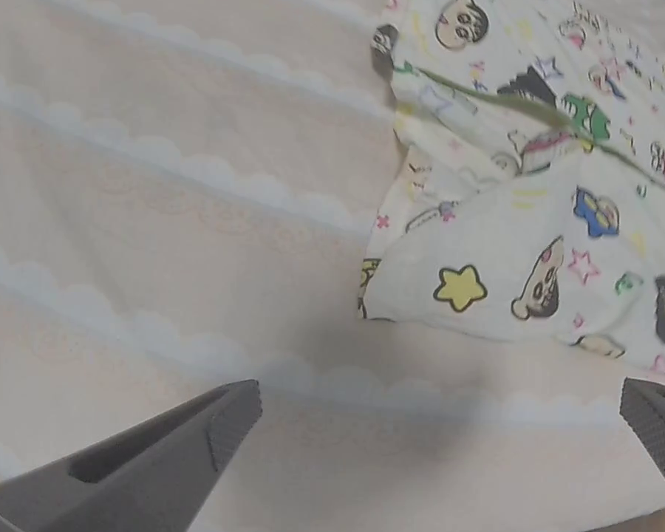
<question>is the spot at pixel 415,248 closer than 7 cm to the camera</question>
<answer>No.</answer>
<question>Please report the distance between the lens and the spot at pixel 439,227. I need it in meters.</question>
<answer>0.168 m.</answer>
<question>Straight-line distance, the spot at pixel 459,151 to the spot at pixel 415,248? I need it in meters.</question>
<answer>roughly 0.085 m</answer>
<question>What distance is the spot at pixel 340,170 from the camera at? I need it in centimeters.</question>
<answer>Around 19.7 cm.</answer>
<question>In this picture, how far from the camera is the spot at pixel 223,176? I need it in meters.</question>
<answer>Looks like 0.185 m.</answer>
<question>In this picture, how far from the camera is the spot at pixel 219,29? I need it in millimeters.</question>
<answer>Roughly 211 mm.</answer>
